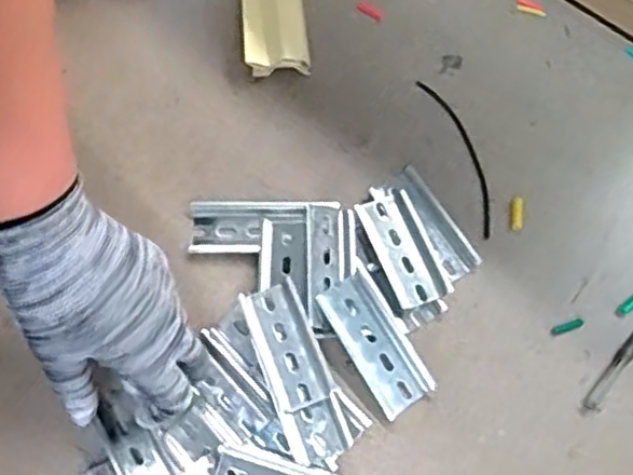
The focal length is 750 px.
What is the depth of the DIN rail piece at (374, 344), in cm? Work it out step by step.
Endpoints: (338, 282), (413, 404)
Actual size ≈ 8.9 cm
Apparent size = √((413 - 338)² + (404 - 282)²) = 143 px
Depth = focal length · actual size / apparent size = 750 · 8.9 / 143 = 46.7 cm
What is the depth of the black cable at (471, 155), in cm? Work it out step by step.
Endpoints: (420, 81), (490, 238)
Actual size ≈ 11.8 cm
Apparent size = √((490 - 420)² + (238 - 81)²) = 172 px
Depth = focal length · actual size / apparent size = 750 · 11.8 / 172 = 51.5 cm
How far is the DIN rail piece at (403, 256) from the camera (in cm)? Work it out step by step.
Endpoints: (372, 187), (428, 303)
Actual size ≈ 8.4 cm
Apparent size = √((428 - 372)² + (303 - 187)²) = 129 px
Depth = focal length · actual size / apparent size = 750 · 8.4 / 129 = 48.8 cm
